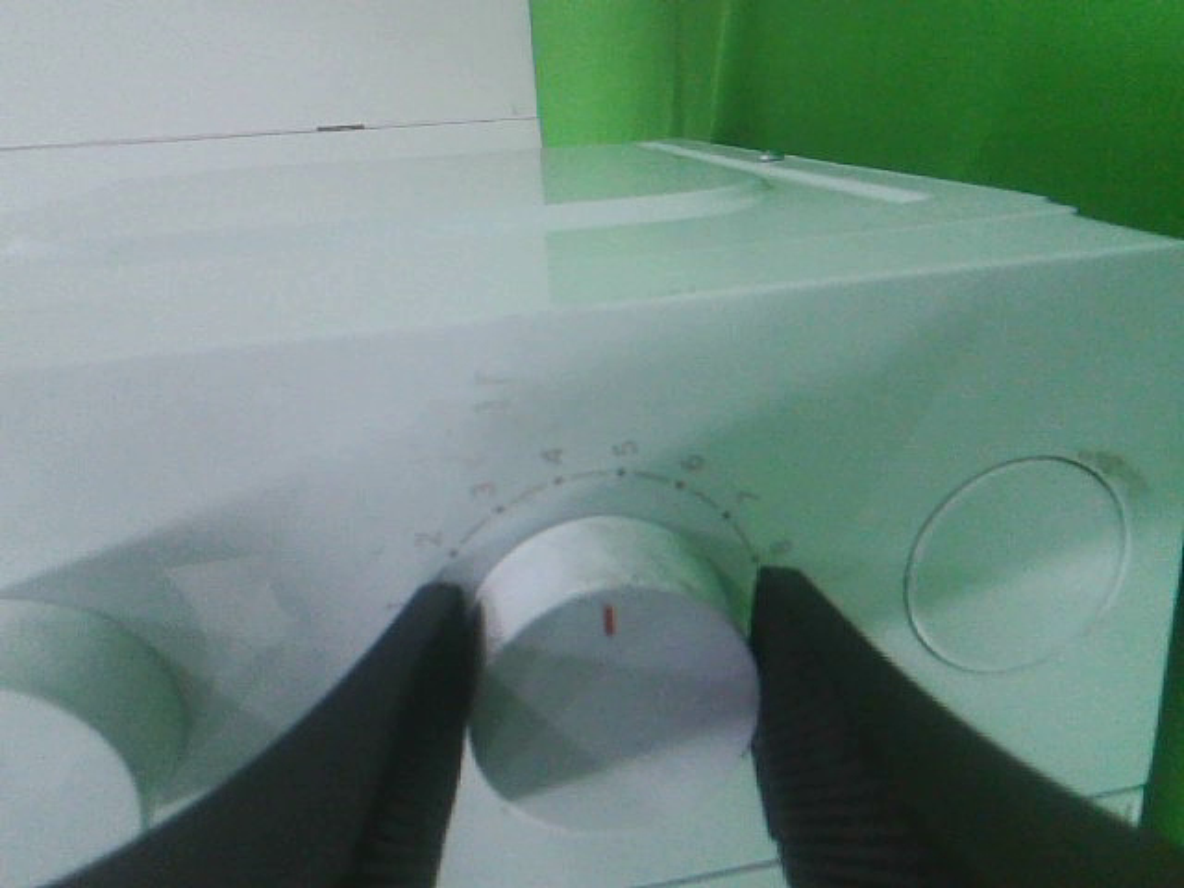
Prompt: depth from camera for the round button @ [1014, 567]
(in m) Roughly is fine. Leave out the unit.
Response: 0.13

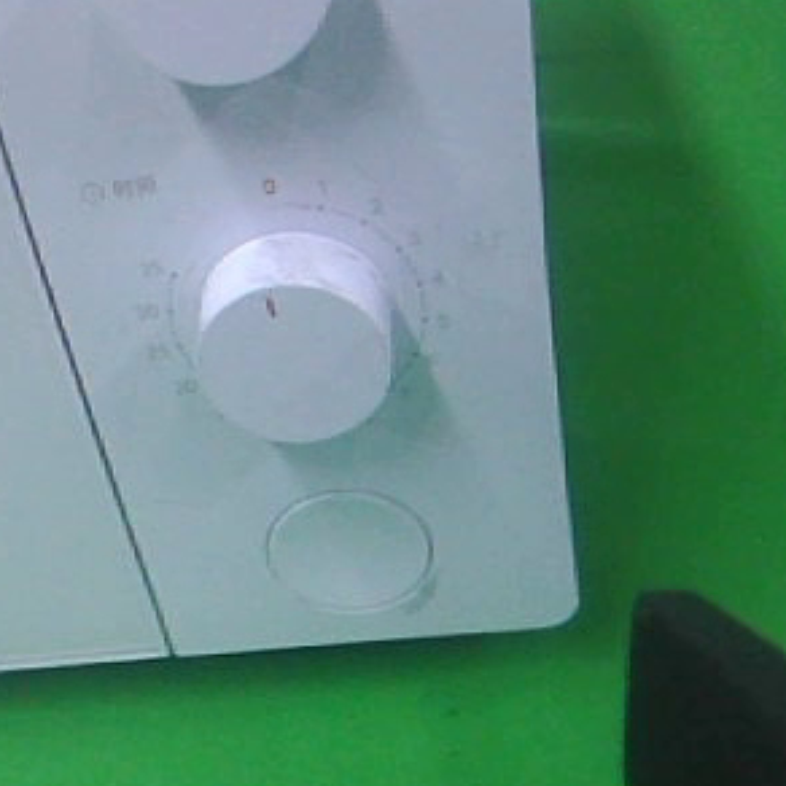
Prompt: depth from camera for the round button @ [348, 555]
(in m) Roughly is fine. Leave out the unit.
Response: 0.29

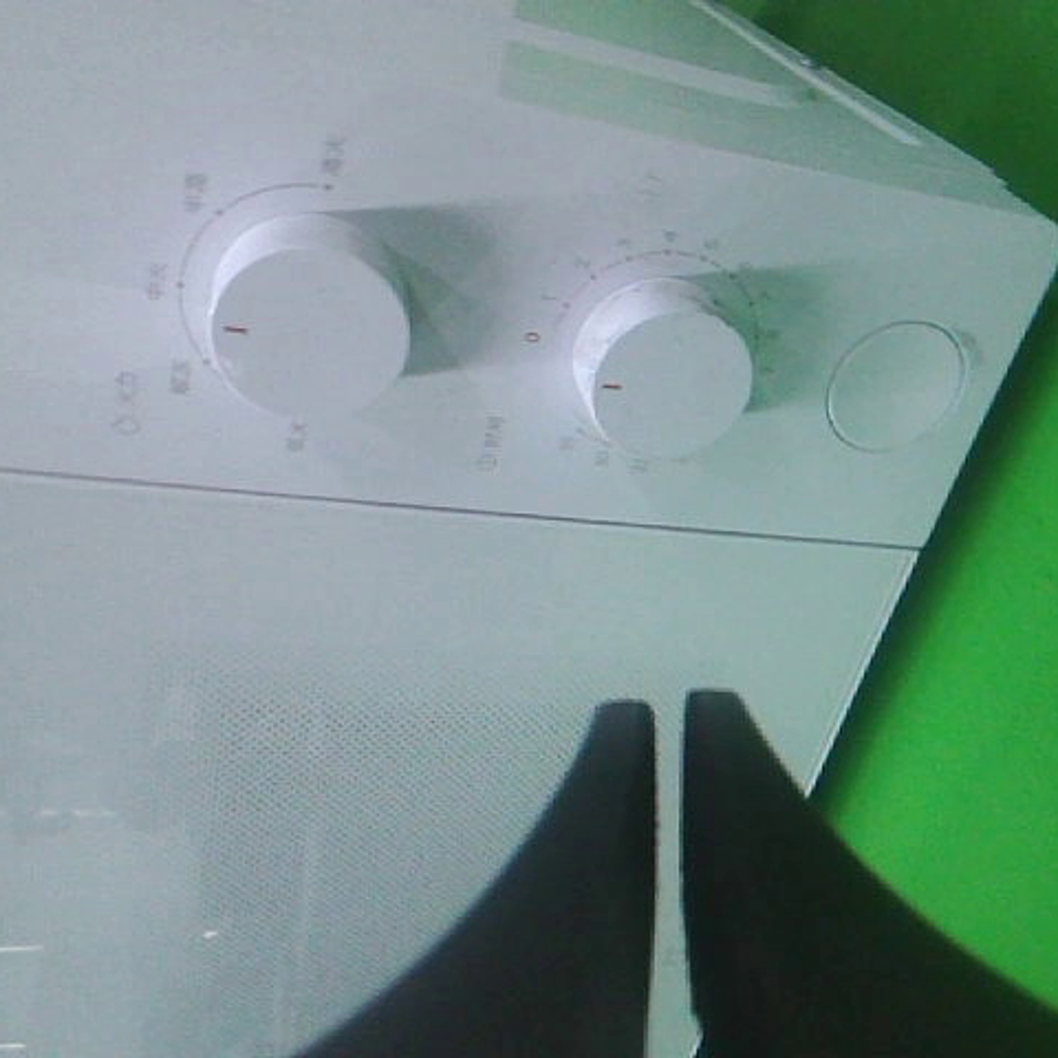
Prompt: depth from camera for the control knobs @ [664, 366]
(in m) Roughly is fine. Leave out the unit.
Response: 0.23

